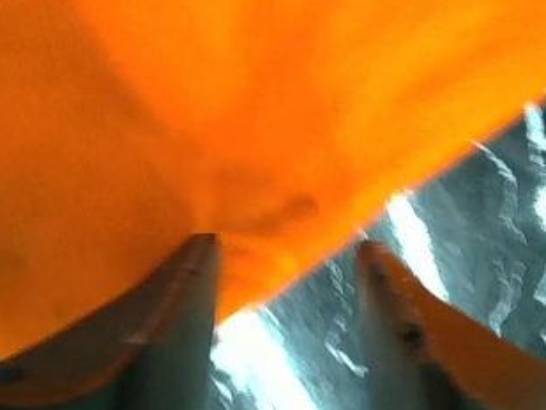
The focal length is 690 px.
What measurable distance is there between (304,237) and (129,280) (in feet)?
0.141

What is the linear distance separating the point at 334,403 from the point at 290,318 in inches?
1.79

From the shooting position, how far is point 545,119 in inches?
9.25

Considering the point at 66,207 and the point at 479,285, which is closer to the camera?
the point at 66,207

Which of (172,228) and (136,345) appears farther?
(172,228)

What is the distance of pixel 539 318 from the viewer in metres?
0.286

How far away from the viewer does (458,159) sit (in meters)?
0.220

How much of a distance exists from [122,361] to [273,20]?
8.8 cm

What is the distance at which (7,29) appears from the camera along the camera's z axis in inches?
4.98

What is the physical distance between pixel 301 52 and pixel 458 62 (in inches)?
1.57

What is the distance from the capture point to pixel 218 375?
203 mm

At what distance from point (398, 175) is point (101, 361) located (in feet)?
0.349

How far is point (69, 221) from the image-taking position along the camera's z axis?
14.8cm

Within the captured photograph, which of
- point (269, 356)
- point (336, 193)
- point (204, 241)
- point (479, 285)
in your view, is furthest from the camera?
point (479, 285)

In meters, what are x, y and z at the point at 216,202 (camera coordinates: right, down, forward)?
(-0.013, -0.001, 0.159)

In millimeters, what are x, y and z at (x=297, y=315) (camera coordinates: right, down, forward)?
(8, 33, 210)

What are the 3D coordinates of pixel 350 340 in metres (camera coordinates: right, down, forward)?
(0.026, 0.044, 0.228)

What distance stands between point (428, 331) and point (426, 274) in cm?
14.6

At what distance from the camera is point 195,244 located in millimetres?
138

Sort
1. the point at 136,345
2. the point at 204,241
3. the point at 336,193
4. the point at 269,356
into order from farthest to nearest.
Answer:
the point at 269,356
the point at 336,193
the point at 204,241
the point at 136,345

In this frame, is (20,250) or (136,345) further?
(20,250)

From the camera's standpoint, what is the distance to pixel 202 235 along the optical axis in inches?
5.71

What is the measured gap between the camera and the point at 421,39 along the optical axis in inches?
6.15
